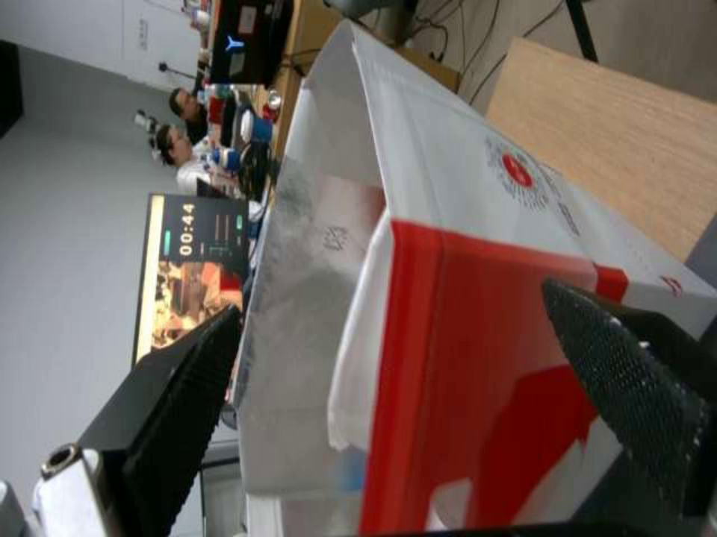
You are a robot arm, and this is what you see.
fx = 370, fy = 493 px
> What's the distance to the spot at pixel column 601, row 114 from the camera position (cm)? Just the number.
37.8
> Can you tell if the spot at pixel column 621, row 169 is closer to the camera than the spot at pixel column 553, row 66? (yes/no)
yes
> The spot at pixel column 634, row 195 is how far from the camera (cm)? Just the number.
34.6
